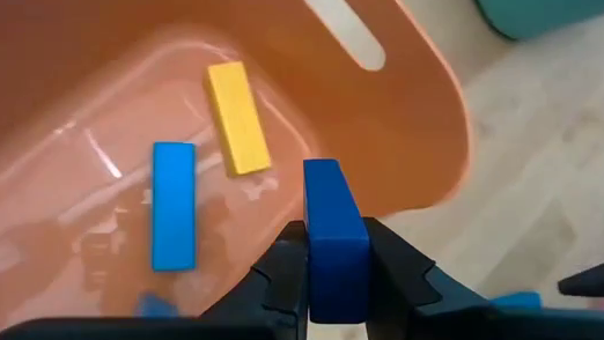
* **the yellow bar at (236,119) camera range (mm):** 239
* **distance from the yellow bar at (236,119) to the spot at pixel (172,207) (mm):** 68
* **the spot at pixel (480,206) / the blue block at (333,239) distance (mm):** 286
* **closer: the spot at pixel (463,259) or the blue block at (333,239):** blue block at (333,239)
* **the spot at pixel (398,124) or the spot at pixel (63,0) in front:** spot at pixel (63,0)
